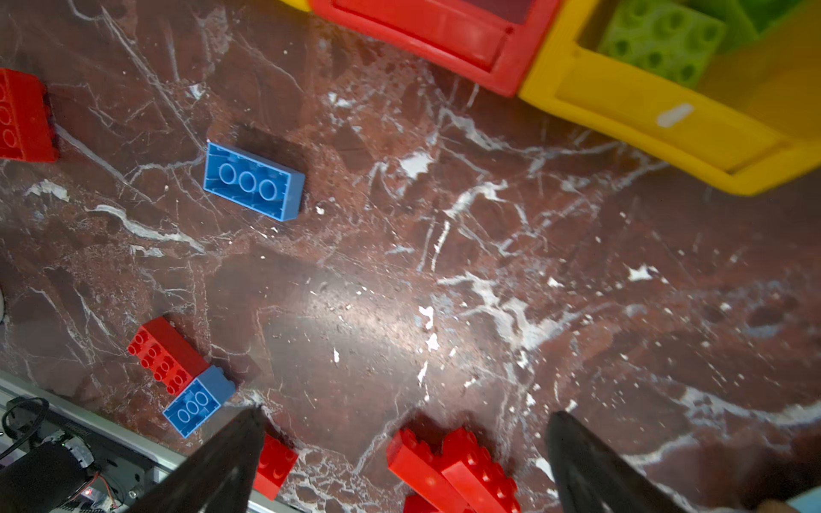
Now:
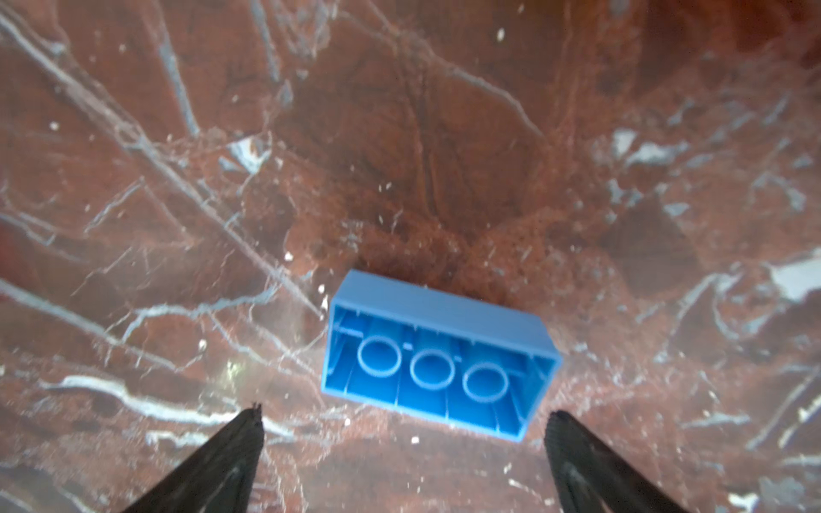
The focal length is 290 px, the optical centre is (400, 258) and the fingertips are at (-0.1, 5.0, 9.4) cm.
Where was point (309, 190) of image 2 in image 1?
[218, 109]
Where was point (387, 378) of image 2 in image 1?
[230, 185]
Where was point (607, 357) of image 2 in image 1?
[344, 206]
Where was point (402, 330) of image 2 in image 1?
[238, 162]
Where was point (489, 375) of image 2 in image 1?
[271, 188]
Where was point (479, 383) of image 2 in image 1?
[266, 191]
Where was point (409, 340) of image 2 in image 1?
[240, 167]
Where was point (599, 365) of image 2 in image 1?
[341, 211]
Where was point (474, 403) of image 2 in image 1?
[264, 201]
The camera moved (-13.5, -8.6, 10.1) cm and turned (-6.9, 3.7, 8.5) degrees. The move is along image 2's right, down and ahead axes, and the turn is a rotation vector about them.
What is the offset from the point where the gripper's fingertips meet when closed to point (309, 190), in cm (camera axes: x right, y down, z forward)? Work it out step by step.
Match in image 1: (218, 109)
Lens distortion: small
Without the rotation = (218, 109) rotated by (6.9, -3.7, -8.5) degrees = (151, 88)
Disparity in x = 151 − 309 = -158 px
Pixels from centre = 151 − 400 = -249 px
Depth = (focal length × move right − pixels from centre × move ahead) ÷ disparity = (290 × (-13.5) − (-249) × 10.1) ÷ (-158) = (-3915 − (-2514.9)) ÷ (-158) = -1400.1 ÷ (-158) = 8.9 cm
Right of the camera = (x − centre x) × depth ÷ focal length = (309 − 400) × 8.9 ÷ 290 = -2.8 cm
Down from the camera = (y − centre y) × depth ÷ focal length = (190 − 258) × 8.9 ÷ 290 = -2.1 cm
Offset = (right, down, depth) − fingertips = (-2.8, -2.1, 8.9) − (-0.1, 5.0, 9.4) = (-2.7, -7.1, -0.5) cm
If I closed now, would that point be between the fingertips? no
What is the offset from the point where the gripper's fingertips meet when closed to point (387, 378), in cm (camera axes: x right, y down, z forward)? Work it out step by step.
Match in image 1: (230, 185)
Lens distortion: small, but non-square pixels can throw off triangulation
Depth by eye ≈ 9.2 cm
Right of the camera ≈ -0.4 cm
Down from the camera ≈ 3.6 cm
Offset = (right, down, depth) − fingertips = (-0.4, 3.6, 9.2) − (-0.1, 5.0, 9.4) = (-0.3, -1.4, -0.2) cm
If I closed now, would that point be between the fingertips? maybe
